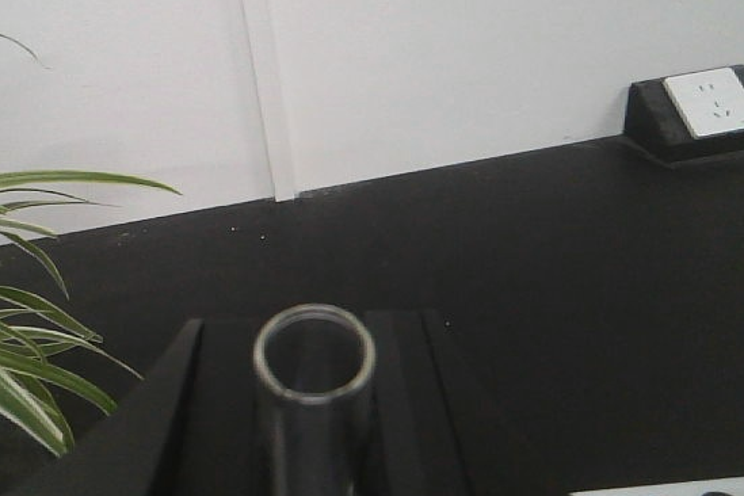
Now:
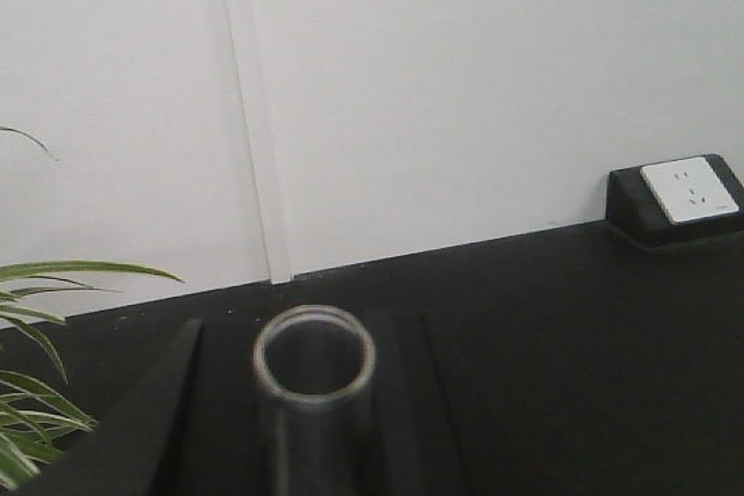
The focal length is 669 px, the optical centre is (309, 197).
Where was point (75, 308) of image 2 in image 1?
[73, 224]
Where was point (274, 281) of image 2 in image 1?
[278, 198]
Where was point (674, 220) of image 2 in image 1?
[696, 134]
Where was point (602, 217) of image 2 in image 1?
[620, 131]
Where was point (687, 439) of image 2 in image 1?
[705, 357]
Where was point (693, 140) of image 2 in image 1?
[720, 50]
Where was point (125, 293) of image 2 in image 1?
[124, 208]
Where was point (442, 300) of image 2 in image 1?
[452, 217]
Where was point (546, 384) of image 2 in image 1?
[559, 301]
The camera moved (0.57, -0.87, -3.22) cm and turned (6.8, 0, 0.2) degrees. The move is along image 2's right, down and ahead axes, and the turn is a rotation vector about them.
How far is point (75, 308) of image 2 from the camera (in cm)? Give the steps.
In image 1: (73, 224)
Lens distortion: small
Without the rotation = (73, 224) rotated by (-6.8, 0, -0.2) degrees = (70, 305)
Parallax in x = 70 - 75 = -5 px, too small to triangulate
Estimated depth ≈ 82.0 cm
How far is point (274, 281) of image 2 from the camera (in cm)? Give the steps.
In image 1: (278, 198)
Lens distortion: small
Without the rotation = (278, 198) rotated by (-6.8, 0, -0.2) degrees = (278, 278)
Parallax in x = 278 - 274 = 4 px, too small to triangulate
Estimated depth ≈ 83.7 cm
